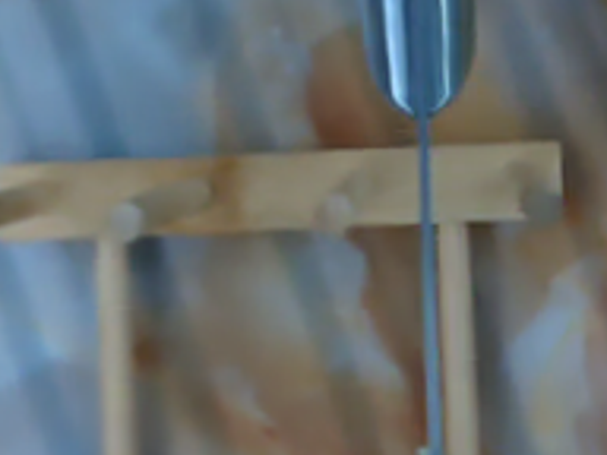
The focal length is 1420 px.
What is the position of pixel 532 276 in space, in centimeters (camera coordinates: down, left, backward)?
(1.4, -6.6, -40.9)

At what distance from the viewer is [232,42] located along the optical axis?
41.2 centimetres

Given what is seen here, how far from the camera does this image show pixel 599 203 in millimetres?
406

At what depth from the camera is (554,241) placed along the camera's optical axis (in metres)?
0.408

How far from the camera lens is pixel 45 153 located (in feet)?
1.374

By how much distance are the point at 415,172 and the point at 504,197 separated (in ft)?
0.084

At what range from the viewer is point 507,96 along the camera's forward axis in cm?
40.6

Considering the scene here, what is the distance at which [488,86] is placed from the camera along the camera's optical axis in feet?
1.333

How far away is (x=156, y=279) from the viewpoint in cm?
41.6

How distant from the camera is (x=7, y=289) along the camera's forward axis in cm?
42.2

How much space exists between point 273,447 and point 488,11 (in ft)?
0.459

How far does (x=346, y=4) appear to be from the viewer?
40.9 cm

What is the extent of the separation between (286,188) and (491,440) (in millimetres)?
95

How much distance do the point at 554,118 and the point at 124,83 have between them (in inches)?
4.88

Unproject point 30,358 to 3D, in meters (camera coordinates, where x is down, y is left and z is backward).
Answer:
(0.037, 0.078, -0.423)

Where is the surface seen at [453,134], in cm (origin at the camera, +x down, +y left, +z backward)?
(-2.7, -4.3, -40.8)

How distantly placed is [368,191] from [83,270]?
0.087m

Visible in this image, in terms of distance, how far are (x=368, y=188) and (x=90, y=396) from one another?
0.334 feet
